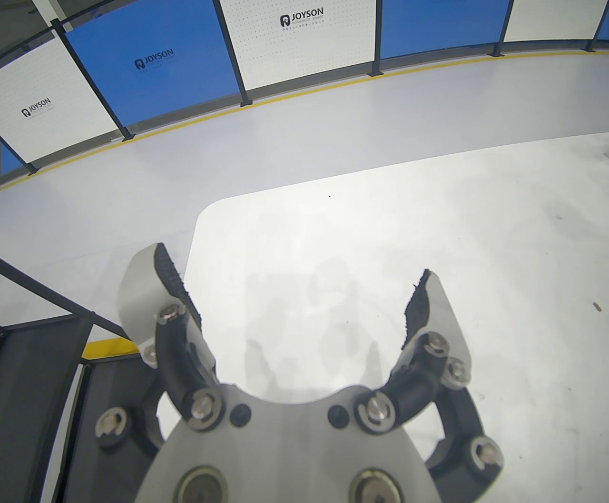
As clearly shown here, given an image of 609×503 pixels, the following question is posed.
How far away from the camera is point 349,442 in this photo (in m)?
0.052

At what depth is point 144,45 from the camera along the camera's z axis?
2107 millimetres

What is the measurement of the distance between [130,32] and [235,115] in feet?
4.079

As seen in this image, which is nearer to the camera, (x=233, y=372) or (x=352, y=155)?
(x=233, y=372)

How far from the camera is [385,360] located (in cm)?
21.8

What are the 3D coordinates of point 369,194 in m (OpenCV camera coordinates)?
(0.128, -0.100, 0.369)

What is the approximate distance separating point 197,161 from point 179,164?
0.624 ft

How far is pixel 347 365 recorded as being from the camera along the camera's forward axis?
220 mm

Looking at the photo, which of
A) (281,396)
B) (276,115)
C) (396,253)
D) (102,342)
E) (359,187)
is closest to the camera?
(281,396)

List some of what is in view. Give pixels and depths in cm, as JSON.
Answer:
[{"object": "white wall panels", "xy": [294, 48], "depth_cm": 217.5}, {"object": "blue panels", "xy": [157, 76], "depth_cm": 233.7}]

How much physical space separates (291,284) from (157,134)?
3270 mm

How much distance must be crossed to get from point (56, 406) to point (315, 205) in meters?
0.679

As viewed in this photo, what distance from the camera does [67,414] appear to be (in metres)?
0.828

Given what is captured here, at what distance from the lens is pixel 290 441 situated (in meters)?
0.052

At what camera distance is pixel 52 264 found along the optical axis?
153.8 centimetres

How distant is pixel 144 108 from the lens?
8.446ft

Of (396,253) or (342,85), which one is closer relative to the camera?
(396,253)

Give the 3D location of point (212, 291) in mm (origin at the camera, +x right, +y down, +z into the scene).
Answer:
(-104, 48, 301)
